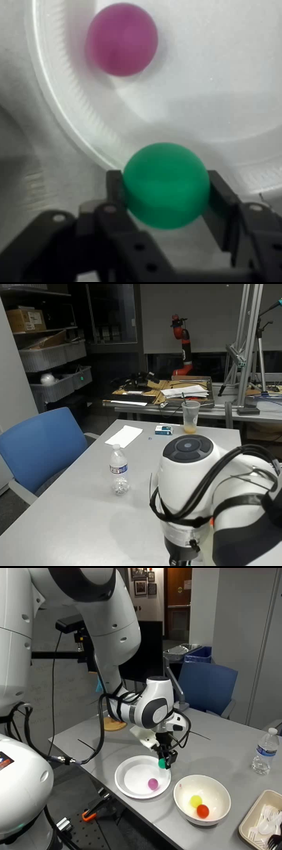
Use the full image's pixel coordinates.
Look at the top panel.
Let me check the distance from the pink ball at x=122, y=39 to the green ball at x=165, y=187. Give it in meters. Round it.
around 0.09 meters
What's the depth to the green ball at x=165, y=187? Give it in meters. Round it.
around 0.15 meters
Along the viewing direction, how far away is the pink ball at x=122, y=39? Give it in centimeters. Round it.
around 19 centimeters
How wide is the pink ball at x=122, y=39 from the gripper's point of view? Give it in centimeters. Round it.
around 4 centimeters
